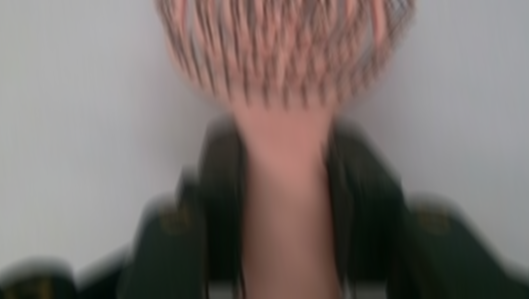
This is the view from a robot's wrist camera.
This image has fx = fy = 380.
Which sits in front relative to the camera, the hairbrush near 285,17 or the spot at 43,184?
hairbrush near 285,17

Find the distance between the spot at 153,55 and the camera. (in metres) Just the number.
0.149

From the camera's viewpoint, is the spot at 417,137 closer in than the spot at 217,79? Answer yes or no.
No

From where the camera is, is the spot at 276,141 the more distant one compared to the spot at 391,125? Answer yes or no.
No

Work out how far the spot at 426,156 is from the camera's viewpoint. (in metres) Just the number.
0.132

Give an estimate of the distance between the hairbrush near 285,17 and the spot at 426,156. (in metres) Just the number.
0.073

